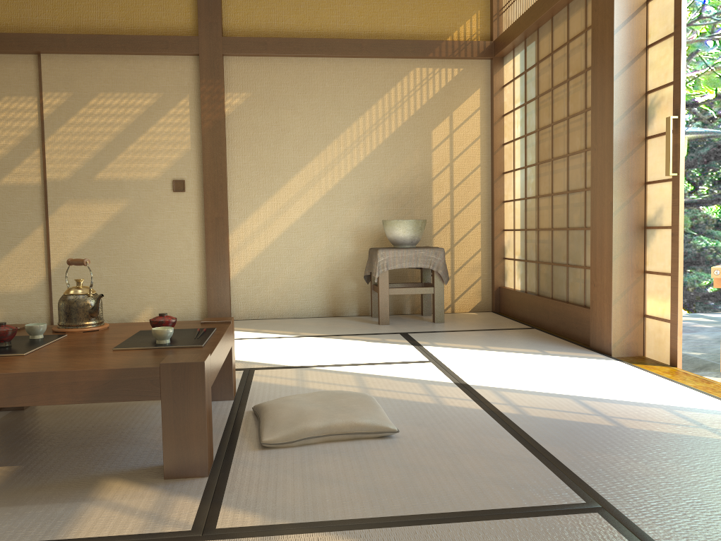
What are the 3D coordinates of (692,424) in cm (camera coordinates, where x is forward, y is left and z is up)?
(230, -122, -56)

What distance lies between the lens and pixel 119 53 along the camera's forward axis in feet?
16.8

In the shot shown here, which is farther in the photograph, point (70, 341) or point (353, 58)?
point (353, 58)

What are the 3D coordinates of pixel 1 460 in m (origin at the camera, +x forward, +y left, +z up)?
(2.05, 1.17, -0.62)

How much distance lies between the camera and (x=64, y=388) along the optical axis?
1.81 meters

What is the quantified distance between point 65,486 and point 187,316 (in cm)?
359

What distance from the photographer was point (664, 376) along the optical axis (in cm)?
308

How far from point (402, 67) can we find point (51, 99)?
9.63 ft

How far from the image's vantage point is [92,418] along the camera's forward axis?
2505 mm

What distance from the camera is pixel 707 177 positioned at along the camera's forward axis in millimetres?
8689

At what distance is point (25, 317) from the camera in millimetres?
5223

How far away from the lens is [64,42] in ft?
16.5

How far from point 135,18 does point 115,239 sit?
6.00 ft

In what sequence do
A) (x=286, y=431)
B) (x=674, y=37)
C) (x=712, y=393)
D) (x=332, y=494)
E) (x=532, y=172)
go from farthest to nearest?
(x=532, y=172) → (x=674, y=37) → (x=712, y=393) → (x=286, y=431) → (x=332, y=494)

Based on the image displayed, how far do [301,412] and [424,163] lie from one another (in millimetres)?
3647

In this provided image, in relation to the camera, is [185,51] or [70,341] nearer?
[70,341]

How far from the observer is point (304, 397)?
96.7 inches

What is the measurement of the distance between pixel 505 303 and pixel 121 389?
409cm

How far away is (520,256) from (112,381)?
395 cm

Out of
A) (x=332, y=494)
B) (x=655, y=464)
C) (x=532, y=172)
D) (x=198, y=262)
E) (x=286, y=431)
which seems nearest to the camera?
(x=332, y=494)

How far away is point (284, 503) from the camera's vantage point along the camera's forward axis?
168cm

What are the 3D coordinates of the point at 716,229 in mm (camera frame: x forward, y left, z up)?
(8652, -4919, 571)

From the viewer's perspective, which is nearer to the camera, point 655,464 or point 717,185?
point 655,464
